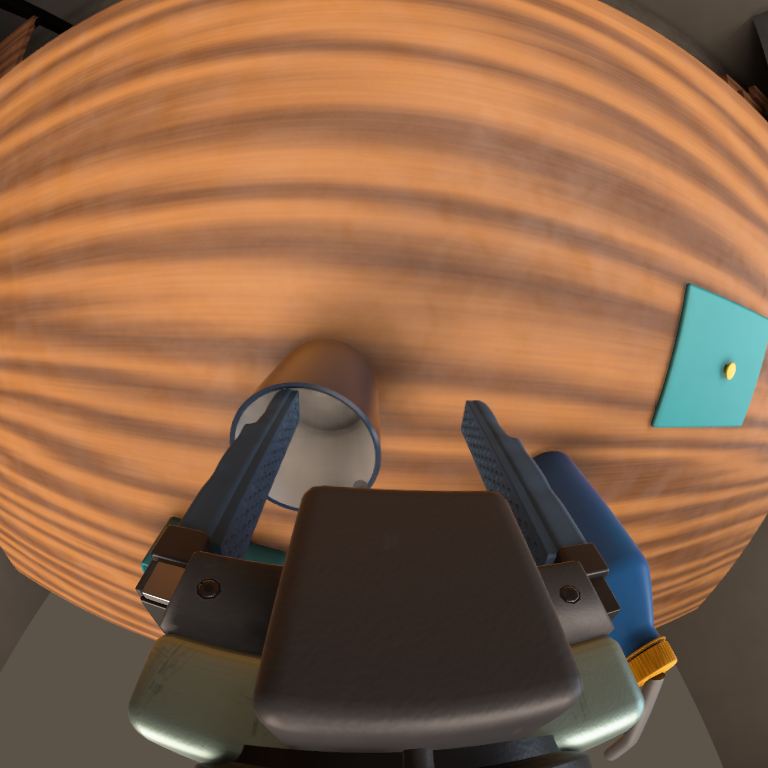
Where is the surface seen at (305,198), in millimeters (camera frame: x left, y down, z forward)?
(53, -126, 208)

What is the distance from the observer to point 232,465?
0.100 m

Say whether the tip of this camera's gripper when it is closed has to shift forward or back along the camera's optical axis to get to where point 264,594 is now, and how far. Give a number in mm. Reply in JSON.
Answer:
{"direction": "back", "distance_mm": 118}

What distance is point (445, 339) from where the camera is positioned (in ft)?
0.808

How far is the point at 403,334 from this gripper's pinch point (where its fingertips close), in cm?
9.2

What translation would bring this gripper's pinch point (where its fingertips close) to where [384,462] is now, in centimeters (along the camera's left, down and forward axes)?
(-0.1, 5.3, 11.6)

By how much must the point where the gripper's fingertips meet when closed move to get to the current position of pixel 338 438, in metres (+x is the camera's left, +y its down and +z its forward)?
(0.033, 0.027, 0.085)

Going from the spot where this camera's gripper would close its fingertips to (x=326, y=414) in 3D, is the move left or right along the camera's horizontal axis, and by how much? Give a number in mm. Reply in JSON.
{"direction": "left", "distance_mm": 43}

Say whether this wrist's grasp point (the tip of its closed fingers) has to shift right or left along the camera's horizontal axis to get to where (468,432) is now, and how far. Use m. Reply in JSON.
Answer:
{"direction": "right", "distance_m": 0.040}

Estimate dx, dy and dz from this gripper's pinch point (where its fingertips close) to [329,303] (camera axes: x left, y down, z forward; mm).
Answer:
(37, -69, 67)

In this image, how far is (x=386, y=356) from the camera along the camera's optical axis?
25.0 centimetres

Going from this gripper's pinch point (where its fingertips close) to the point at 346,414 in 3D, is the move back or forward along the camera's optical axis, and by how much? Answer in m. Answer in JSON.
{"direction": "forward", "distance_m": 0.092}

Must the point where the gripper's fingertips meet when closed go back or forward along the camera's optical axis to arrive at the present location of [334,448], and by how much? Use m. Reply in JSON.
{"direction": "forward", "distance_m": 0.073}

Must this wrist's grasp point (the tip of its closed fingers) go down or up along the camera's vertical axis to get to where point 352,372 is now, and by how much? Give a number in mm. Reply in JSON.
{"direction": "up", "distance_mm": 20}

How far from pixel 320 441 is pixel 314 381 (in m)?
0.102

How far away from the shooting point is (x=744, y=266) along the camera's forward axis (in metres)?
0.214

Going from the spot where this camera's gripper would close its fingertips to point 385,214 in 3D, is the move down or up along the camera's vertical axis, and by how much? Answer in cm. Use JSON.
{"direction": "up", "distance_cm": 12.7}

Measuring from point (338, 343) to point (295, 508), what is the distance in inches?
4.41

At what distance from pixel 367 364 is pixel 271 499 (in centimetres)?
10.9

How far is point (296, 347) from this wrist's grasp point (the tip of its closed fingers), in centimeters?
10.1
